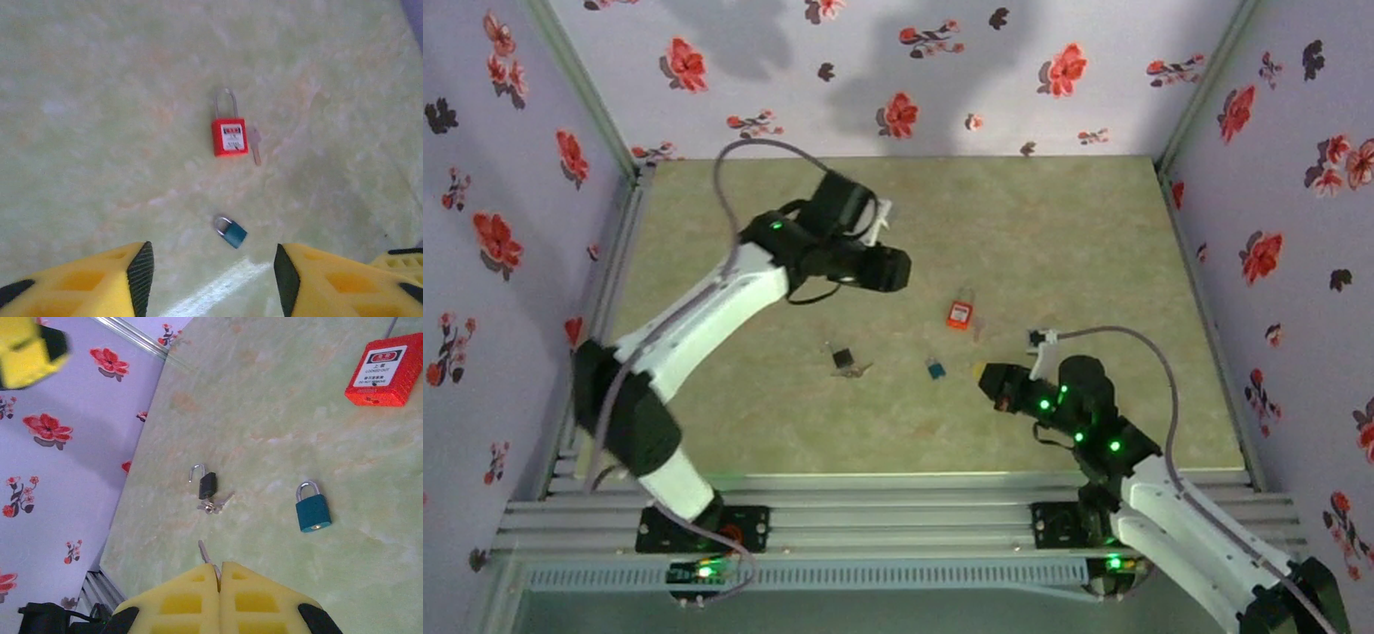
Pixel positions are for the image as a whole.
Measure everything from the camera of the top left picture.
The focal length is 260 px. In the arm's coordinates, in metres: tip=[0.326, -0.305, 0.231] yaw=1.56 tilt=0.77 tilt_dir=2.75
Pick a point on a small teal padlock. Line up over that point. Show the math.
Small teal padlock: at (231, 231)
Going straight down, the gripper lands at: (150, 217)
Error right in the image ≈ 0.094 m
Error up in the image ≈ -0.016 m
Image right, in the arm's axes = (cos(yaw), sin(yaw)) = (cos(1.56), sin(1.56)) = (0.011, 1.000)
Image up, in the arm's axes = (-sin(yaw), cos(yaw)) = (-1.000, 0.011)
Move = error right * image right + error up * image up = 0.094 * (0.011, 1.000) + (-0.016) * (-1.000, 0.011) = (0.017, 0.094) m
New position = tip + move = (0.326, -0.305) + (0.017, 0.094) = (0.343, -0.211) m
Length of the move = sqrt(0.017^2 + 0.094^2) = 0.096 m
Already lined up (within 0.02 m)? 0.096 >= 0.02, so no
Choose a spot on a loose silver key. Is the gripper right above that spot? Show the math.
Loose silver key: at (255, 144)
Going straight down, the gripper lands at: (150, 217)
Error right in the image ≈ 0.132 m
Error up in the image ≈ 0.096 m
Image right, in the arm's axes = (cos(yaw), sin(yaw)) = (cos(1.56), sin(1.56)) = (0.011, 1.000)
Image up, in the arm's axes = (-sin(yaw), cos(yaw)) = (-1.000, 0.011)
Move = error right * image right + error up * image up = 0.132 * (0.011, 1.000) + 0.096 * (-1.000, 0.011) = (-0.095, 0.133) m
New position = tip + move = (0.326, -0.305) + (-0.095, 0.133) = (0.231, -0.172) m
Length of the move = sqrt((-0.095)^2 + 0.133^2) = 0.163 m
Lined up (within 0.02 m)? 0.163 >= 0.02, so no
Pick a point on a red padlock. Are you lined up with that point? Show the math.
Red padlock: at (229, 135)
Going straight down, the gripper lands at: (150, 217)
Error right in the image ≈ 0.085 m
Error up in the image ≈ 0.098 m
Image right, in the arm's axes = (cos(yaw), sin(yaw)) = (cos(1.56), sin(1.56)) = (0.011, 1.000)
Image up, in the arm's axes = (-sin(yaw), cos(yaw)) = (-1.000, 0.011)
Move = error right * image right + error up * image up = 0.085 * (0.011, 1.000) + 0.098 * (-1.000, 0.011) = (-0.097, 0.086) m
New position = tip + move = (0.326, -0.305) + (-0.097, 0.086) = (0.229, -0.219) m
Length of the move = sqrt((-0.097)^2 + 0.086^2) = 0.130 m
Lined up (within 0.02 m)? 0.130 >= 0.02, so no
